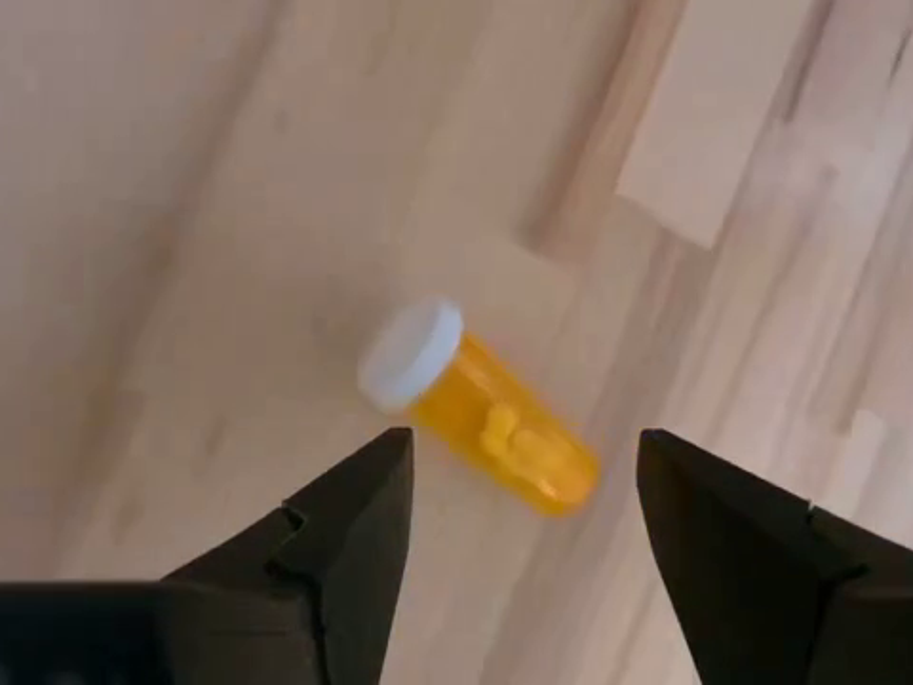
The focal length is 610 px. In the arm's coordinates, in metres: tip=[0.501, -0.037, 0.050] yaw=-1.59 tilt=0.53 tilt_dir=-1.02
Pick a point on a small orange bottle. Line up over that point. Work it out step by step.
Small orange bottle: pixel (434, 379)
Spot straight below the gripper: (450, 415)
Gap right in the picture ~ -0.007 m
Gap up in the picture ~ 0.010 m
Picture right, in the arm's axes = (cos(yaw), sin(yaw)) = (cos(-1.59), sin(-1.59)) = (-0.019, -1.000)
Picture up, in the arm's axes = (-sin(yaw), cos(yaw)) = (1.000, -0.019)
Move = gap right * picture right + gap up * picture up = -0.007 * (-0.019, -1.000) + 0.010 * (1.000, -0.019) = (0.010, 0.007) m
Target = tip + move = (0.501, -0.037) + (0.010, 0.007) = (0.511, -0.030) m
Length of the move = sqrt(0.010**2 + 0.007**2) = 0.012 m
Already lined up (within 0.02 m)? 0.012 < 0.02, so yes
